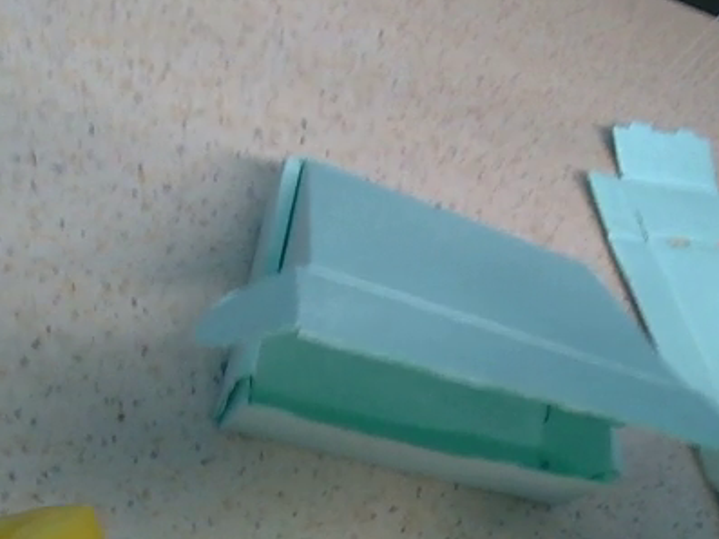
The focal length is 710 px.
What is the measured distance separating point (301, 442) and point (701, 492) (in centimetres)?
20.6

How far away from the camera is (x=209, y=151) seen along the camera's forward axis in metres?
0.33

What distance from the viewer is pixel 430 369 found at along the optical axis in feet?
0.59

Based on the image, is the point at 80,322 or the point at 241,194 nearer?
the point at 80,322

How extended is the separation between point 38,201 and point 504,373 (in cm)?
19.5

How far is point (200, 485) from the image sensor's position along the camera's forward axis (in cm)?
25.0

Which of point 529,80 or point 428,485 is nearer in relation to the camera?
point 428,485

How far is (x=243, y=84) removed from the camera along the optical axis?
0.36 meters

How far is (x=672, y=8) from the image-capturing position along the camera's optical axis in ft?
2.04

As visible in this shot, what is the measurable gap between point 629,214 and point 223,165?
24.7cm

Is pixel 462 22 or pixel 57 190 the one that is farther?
pixel 462 22

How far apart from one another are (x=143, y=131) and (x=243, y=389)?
139 mm

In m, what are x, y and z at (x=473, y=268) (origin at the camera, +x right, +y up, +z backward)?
(0.043, 0.000, -0.260)

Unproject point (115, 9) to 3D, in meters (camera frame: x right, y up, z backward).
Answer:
(-0.116, 0.125, -0.356)

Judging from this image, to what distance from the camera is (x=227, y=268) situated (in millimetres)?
301

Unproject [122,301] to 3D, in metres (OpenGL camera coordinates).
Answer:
(-0.088, -0.012, -0.276)

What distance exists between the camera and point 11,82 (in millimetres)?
312

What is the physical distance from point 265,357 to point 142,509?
0.07 meters

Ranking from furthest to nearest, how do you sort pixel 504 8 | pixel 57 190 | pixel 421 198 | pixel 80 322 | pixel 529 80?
1. pixel 504 8
2. pixel 529 80
3. pixel 421 198
4. pixel 57 190
5. pixel 80 322

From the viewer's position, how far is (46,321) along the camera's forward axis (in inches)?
10.33

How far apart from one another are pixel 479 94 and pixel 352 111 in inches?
3.78

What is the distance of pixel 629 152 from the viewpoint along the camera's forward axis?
1.483ft

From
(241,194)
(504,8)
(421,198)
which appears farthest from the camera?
(504,8)
